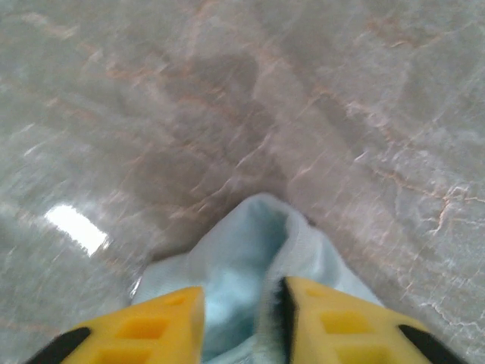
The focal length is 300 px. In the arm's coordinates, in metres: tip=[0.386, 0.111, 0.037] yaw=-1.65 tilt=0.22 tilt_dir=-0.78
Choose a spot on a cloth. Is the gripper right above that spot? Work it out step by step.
Cloth: pixel (265, 243)
Going straight down, the gripper lands at: (239, 280)
Offset right in the picture ~ 0.009 m
Offset up in the picture ~ 0.010 m
Picture right, in the arm's axes = (cos(yaw), sin(yaw)) = (cos(-1.65), sin(-1.65)) = (-0.079, -0.997)
Picture up, in the arm's axes = (-sin(yaw), cos(yaw)) = (0.997, -0.079)
Move = offset right * picture right + offset up * picture up = 0.009 * (-0.079, -0.997) + 0.010 * (0.997, -0.079) = (0.009, -0.010) m
Target = tip + move = (0.386, 0.111) + (0.009, -0.010) = (0.395, 0.101) m
Distance to move = sqrt(0.009**2 + (-0.010)**2) = 0.013 m
Lined up (within 0.02 m)? 0.013 < 0.02, so yes
